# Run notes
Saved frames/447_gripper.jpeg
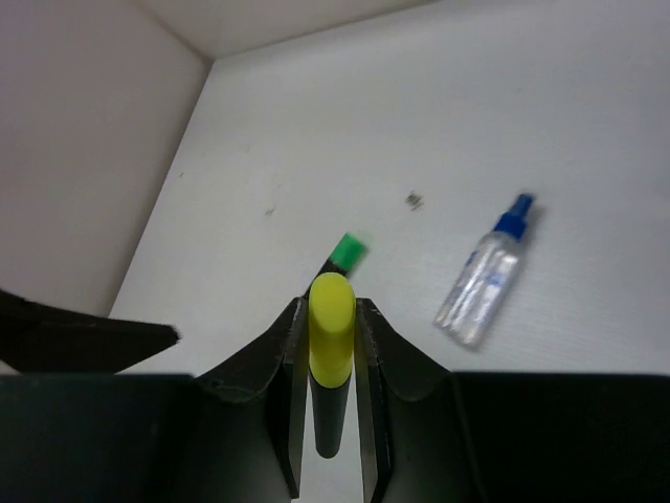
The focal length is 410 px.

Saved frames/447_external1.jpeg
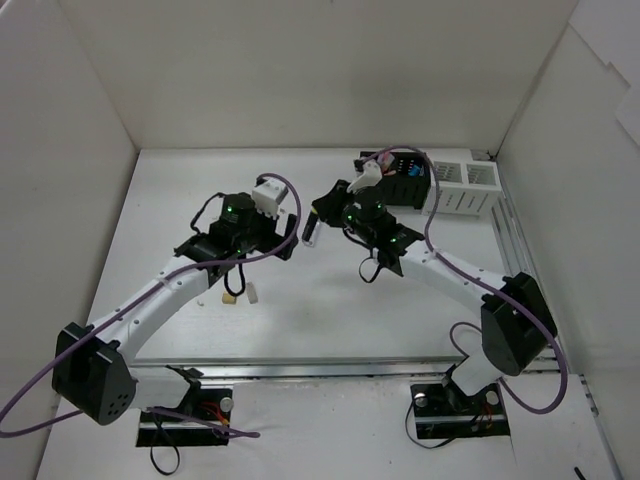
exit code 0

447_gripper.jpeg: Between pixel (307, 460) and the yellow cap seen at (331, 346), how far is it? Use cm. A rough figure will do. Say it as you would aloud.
thirty centimetres

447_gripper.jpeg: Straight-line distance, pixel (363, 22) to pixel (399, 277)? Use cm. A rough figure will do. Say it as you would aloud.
thirty-seven centimetres

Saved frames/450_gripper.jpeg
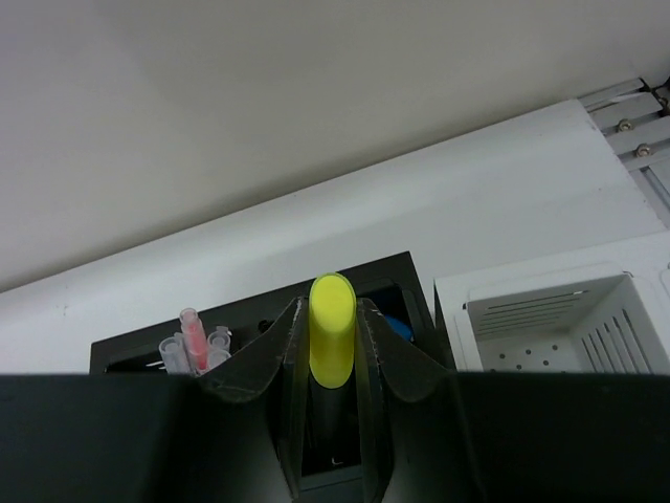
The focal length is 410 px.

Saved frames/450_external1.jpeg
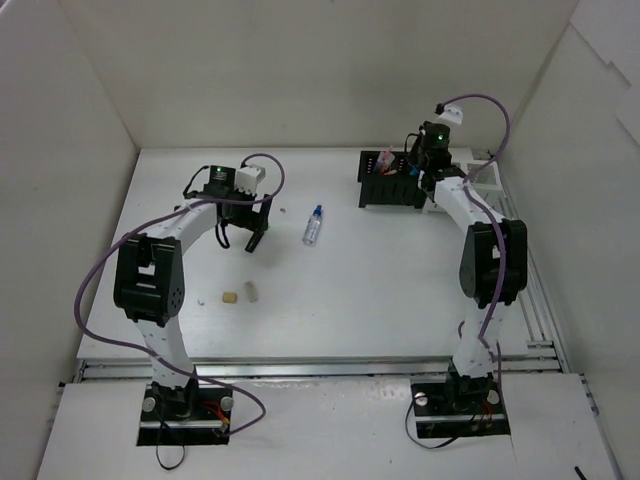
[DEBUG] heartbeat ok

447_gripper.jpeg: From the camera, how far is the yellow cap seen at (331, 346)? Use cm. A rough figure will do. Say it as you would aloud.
thirteen centimetres

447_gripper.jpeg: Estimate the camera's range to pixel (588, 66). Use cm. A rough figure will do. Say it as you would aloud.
thirty-five centimetres

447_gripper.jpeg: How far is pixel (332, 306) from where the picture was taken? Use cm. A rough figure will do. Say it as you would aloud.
thirteen centimetres

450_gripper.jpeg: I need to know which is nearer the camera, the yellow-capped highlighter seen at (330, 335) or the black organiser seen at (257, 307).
the yellow-capped highlighter

